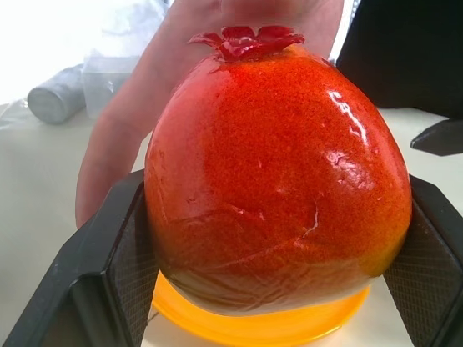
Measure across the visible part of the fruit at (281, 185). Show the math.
True size ≈ 5.8 cm
Opposite edges: (145, 189), (410, 183)
Size in pixels = √((410 − 145)² + (189 − 183)²) = 265 px
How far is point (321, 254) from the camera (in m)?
0.064
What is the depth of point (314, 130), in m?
0.066
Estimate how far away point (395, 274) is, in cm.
7.9
